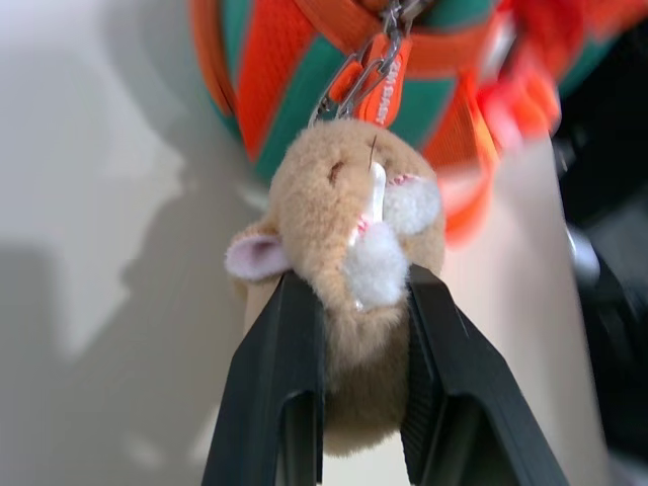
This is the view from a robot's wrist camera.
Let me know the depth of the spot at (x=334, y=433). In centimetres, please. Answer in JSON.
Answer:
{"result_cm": 7.4}
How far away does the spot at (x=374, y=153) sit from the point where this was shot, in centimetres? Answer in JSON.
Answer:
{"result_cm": 9.2}
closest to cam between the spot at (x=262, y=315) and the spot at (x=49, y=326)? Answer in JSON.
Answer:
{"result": "spot at (x=262, y=315)"}
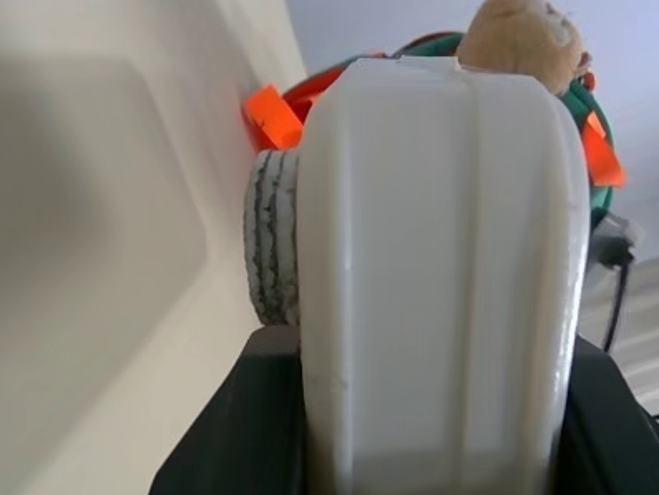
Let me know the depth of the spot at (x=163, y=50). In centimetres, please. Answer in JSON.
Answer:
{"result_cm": 29.3}
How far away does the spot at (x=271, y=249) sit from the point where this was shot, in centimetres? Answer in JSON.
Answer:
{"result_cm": 8.0}
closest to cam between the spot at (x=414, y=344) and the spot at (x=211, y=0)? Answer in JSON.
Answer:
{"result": "spot at (x=414, y=344)"}
